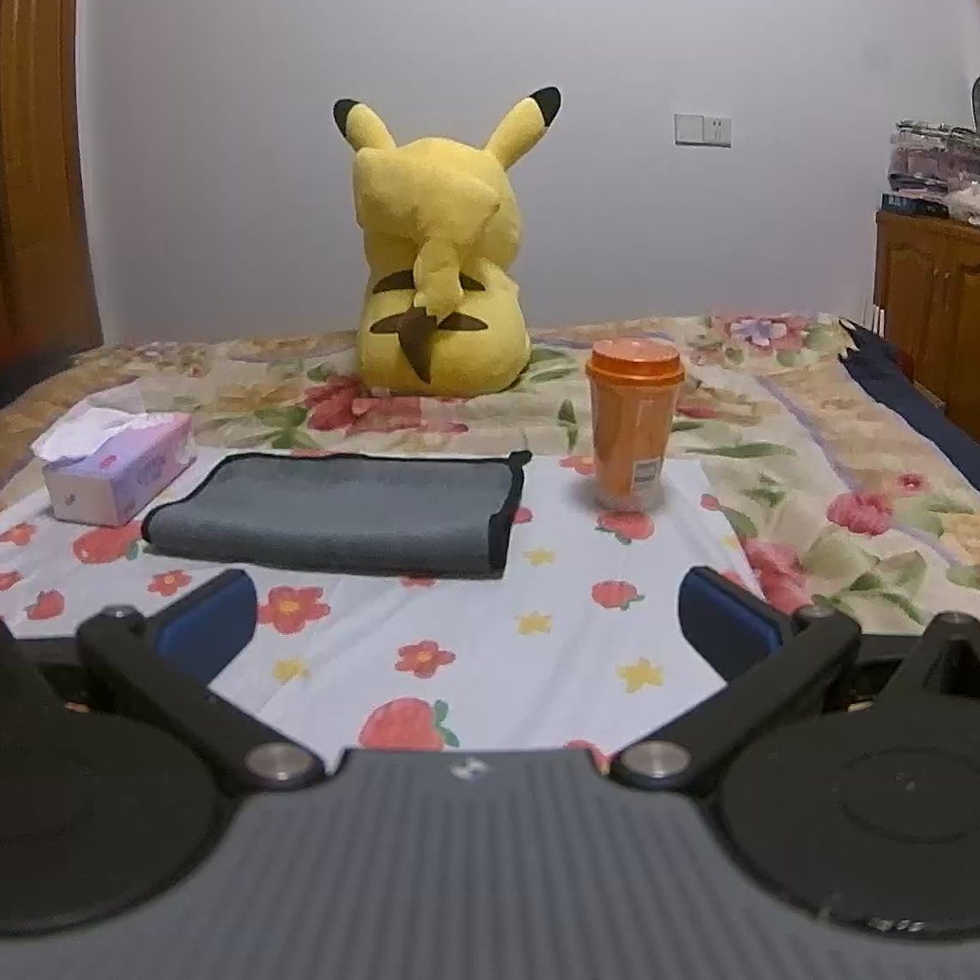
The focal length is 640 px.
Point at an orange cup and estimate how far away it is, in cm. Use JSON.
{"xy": [633, 376], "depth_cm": 49.7}
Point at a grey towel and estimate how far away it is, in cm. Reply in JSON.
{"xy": [345, 513], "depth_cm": 52.8}
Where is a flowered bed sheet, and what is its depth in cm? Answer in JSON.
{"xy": [845, 509], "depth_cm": 55.0}
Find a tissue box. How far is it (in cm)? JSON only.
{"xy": [100, 490], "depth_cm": 51.4}
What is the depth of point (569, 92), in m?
1.650
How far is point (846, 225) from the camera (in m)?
1.689
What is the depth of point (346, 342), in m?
1.130
